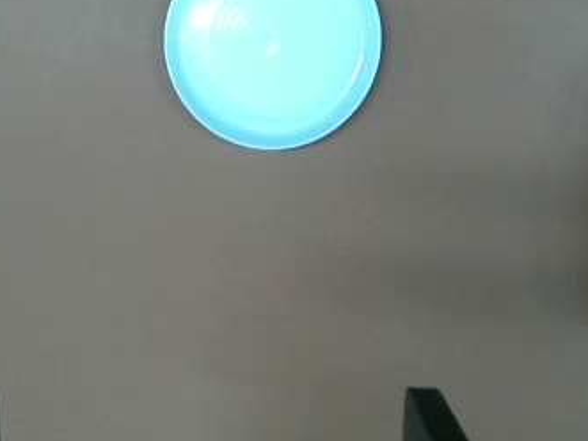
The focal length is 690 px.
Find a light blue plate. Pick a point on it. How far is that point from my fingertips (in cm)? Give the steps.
Where the fingertips would meet: pixel (200, 426), depth ≈ 16.4 cm
Light blue plate: pixel (270, 41), depth ≈ 60.2 cm
Ahead = object depth - fingertip depth = 60.2 - 16.4 = 43.8 cm
Right of the fingertips ≈ 3.4 cm
Down from the fingertips ≈ -17.1 cm
Distance = sqrt(ahead^2 + right^2 + down^2) = sqrt(43.8^2 + 3.4^2 + (-17.1)^2) = 47.1 cm
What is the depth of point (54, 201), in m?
0.64
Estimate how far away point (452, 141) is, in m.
0.60
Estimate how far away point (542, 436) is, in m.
0.63
